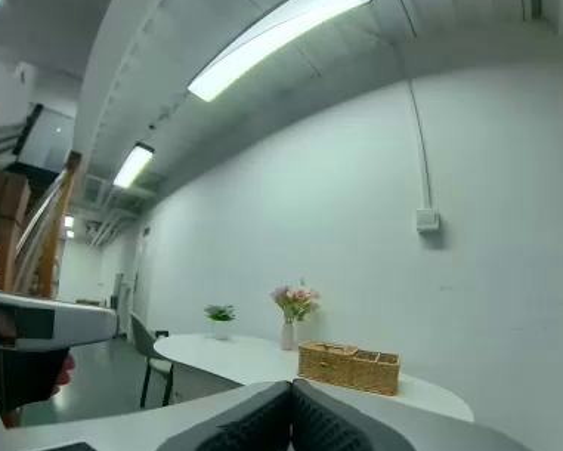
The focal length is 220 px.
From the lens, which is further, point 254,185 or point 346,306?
point 254,185

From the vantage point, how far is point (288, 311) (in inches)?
38.57

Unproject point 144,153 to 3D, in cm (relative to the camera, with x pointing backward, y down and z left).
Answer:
(-236.7, -87.0, 155.0)

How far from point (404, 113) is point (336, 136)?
1.352 feet

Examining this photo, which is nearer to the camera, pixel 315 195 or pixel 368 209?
pixel 368 209

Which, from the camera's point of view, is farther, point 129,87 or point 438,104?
point 129,87

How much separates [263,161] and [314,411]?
1787mm

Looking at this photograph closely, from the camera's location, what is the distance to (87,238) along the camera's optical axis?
430.2 cm

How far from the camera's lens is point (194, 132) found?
2.594 meters

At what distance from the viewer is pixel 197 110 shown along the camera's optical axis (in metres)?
2.252

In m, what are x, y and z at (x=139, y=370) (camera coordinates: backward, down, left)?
(-2.245, 1.783, 1.886)

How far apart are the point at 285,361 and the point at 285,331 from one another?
202 mm

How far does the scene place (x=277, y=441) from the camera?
0.238 ft

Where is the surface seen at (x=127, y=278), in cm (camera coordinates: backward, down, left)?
(-393.2, 95.0, 309.7)

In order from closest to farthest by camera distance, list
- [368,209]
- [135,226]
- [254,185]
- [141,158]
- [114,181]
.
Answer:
[368,209] < [254,185] < [141,158] < [114,181] < [135,226]

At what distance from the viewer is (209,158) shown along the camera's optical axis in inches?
100.05

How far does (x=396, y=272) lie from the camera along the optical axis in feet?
2.834

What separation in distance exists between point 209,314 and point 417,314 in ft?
3.250

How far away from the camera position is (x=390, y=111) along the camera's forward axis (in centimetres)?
113.7

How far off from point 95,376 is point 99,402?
2.242ft

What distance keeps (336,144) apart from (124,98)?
226.7 cm

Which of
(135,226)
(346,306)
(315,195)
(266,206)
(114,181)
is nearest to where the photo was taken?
(346,306)

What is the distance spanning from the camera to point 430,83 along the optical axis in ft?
3.350
